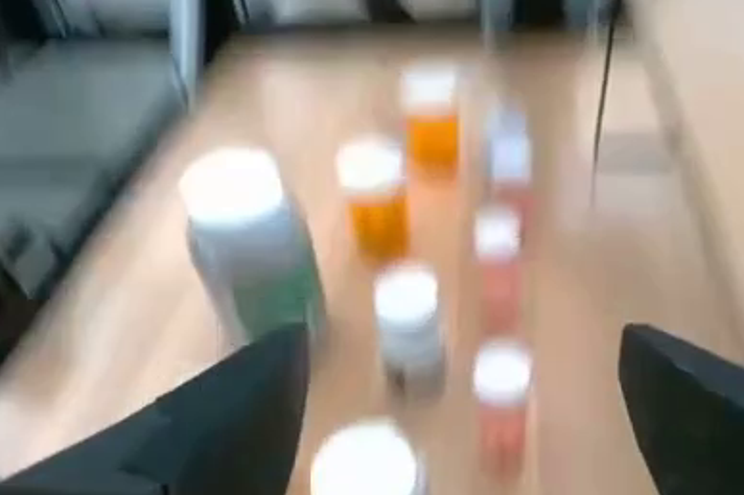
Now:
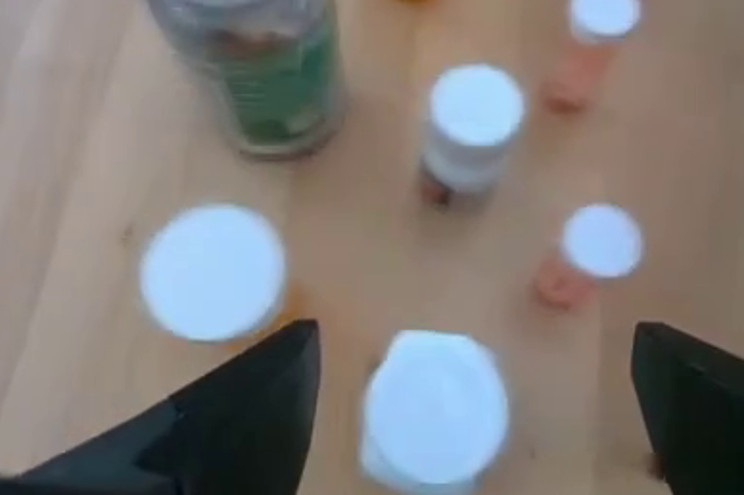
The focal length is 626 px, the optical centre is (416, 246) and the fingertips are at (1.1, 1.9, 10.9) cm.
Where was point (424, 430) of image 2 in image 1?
[353, 486]
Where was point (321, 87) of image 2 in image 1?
[306, 304]
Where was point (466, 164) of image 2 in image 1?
[403, 339]
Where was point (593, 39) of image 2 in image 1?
[492, 260]
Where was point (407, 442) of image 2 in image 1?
out of view
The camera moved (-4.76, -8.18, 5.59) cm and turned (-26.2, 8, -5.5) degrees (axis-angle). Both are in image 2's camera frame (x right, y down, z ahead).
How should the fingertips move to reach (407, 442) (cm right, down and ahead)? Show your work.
Match in image 1: out of view, so can't triangulate
Estimated depth ≈ 16.1 cm
Right of the camera = (x - centre x) · depth / focal length = (407 - 416) · 16.1 / 626 = -0.2 cm
Down from the camera = (y - centre y) · depth / focal length = (442 - 246) · 16.1 / 626 = 5.0 cm
From the fingertips = (right, down, depth) - fingertips = (-0.2, 5.0, 16.1) - (1.1, 1.9, 10.9) = (-1.3, 3.1, 5.2) cm
Would the fingertips close on that exact spot? no
